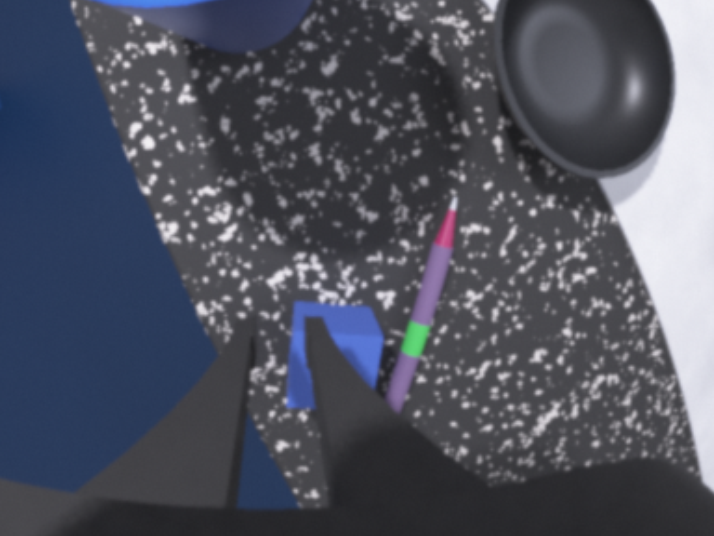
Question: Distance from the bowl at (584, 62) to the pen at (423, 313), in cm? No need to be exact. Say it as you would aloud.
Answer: thirteen centimetres

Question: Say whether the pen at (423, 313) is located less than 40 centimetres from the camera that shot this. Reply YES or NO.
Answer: YES

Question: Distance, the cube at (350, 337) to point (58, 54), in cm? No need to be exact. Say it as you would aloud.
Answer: one hundred twenty centimetres

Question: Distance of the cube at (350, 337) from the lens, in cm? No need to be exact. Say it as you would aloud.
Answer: seventeen centimetres

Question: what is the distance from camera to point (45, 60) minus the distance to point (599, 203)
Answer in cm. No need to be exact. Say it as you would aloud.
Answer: seventy centimetres

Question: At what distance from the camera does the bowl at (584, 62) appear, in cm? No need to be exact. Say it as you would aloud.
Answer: eighteen centimetres

